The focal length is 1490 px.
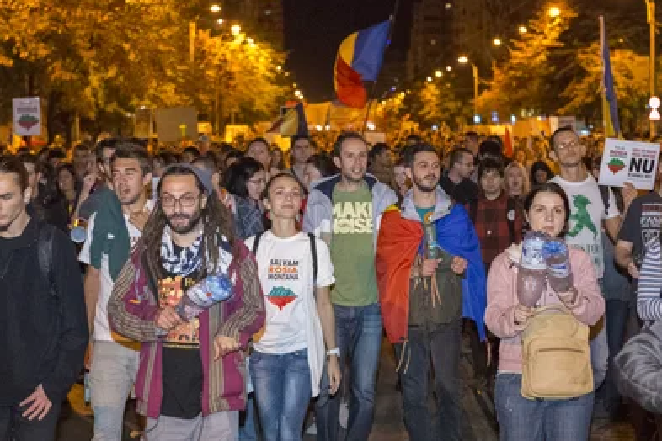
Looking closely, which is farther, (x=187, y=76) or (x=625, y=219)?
(x=187, y=76)

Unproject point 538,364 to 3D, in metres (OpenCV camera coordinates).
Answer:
(0.96, 0.67, 6.88)

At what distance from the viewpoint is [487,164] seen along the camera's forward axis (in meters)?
12.6

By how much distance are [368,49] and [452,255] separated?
1223cm

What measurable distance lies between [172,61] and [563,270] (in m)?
35.5

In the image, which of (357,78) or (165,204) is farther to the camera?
(357,78)

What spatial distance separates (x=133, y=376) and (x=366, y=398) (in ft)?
5.81

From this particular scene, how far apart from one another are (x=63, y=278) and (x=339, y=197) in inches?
122

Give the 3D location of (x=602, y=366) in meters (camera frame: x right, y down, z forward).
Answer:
(1.64, 0.88, 9.00)

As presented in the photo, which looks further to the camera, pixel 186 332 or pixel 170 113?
pixel 170 113

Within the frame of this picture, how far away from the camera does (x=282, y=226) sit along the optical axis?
315 inches

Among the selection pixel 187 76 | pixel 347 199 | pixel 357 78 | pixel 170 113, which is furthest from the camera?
pixel 187 76

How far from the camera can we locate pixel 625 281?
10870 millimetres

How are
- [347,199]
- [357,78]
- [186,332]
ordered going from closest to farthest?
[186,332] → [347,199] → [357,78]

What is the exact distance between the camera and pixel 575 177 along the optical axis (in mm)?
10256

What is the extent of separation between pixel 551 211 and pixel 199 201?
1711 mm

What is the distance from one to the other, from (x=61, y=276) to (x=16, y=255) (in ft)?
0.73

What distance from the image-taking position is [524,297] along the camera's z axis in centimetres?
694

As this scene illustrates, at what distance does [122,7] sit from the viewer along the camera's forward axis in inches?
1336

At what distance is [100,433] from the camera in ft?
25.9

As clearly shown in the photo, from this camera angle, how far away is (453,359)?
9112 millimetres

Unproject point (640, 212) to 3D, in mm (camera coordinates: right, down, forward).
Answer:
(1893, -46, 9136)

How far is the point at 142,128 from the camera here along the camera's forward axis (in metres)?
38.8
